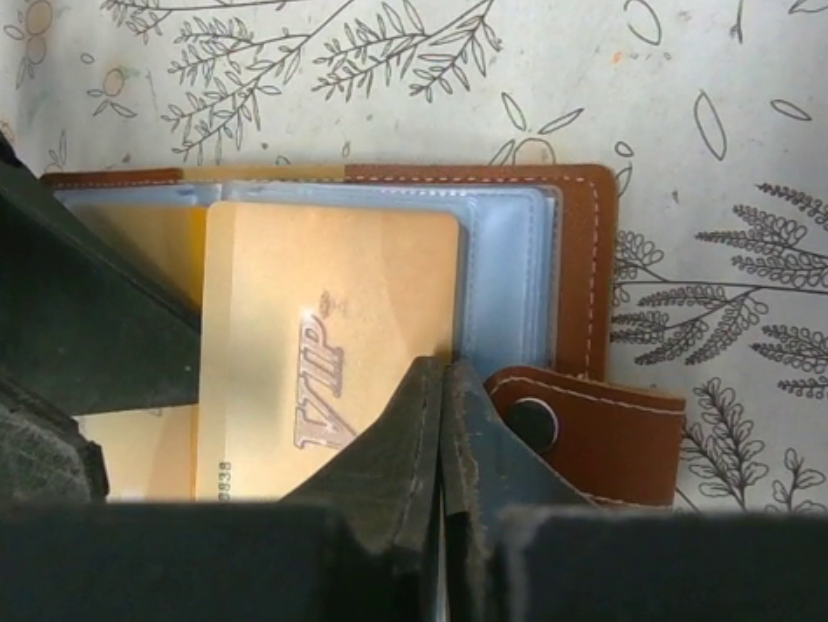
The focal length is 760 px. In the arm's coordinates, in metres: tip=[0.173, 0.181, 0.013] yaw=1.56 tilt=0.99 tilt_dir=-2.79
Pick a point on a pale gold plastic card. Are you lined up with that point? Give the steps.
Pale gold plastic card: at (329, 317)
Going straight down, the gripper lands at: (470, 374)
Offset right in the image ≈ -0.022 m
Offset up in the image ≈ 0.013 m
Image right, in the arm's axes = (cos(yaw), sin(yaw)) = (cos(1.56), sin(1.56)) = (0.011, 1.000)
Image up, in the arm's axes = (-sin(yaw), cos(yaw)) = (-1.000, 0.011)
Move = offset right × image right + offset up × image up = -0.022 × (0.011, 1.000) + 0.013 × (-1.000, 0.011) = (-0.013, -0.022) m
New position = tip + move = (0.173, 0.181) + (-0.013, -0.022) = (0.160, 0.159) m
Length of the move = √((-0.013)² + (-0.022)²) = 0.026 m
Lined up (within 0.02 m)? 0.026 ≥ 0.02, so no
